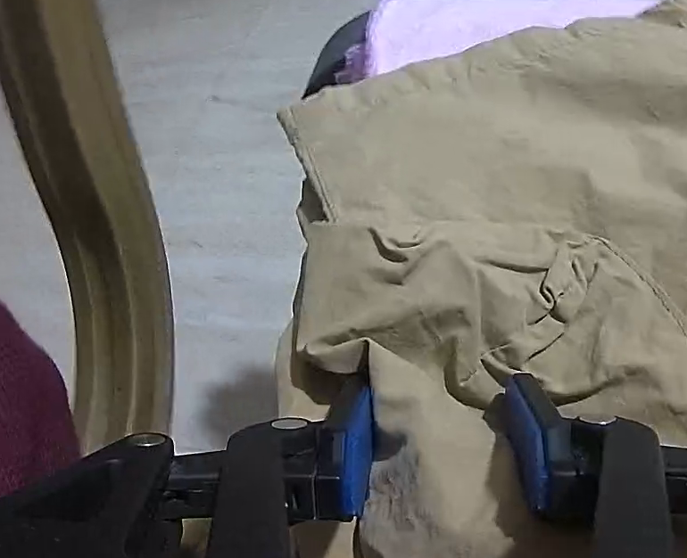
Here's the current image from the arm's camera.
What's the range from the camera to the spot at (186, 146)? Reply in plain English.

The distance from the camera to the spot at (186, 146) comes out to 93.7 cm.

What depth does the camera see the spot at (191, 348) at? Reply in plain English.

The range from the camera to the spot at (191, 348) is 69.2 cm.

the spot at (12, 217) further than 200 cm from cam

No

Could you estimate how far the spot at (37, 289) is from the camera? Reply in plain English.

The camera depth at the spot at (37, 289) is 81.2 cm.

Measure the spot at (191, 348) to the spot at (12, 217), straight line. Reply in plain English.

distance from the spot at (191, 348) to the spot at (12, 217) is roughly 44.8 cm

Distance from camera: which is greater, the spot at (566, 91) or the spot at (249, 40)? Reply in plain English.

Given the spot at (566, 91) and the spot at (249, 40), the farther one from the lens is the spot at (249, 40).

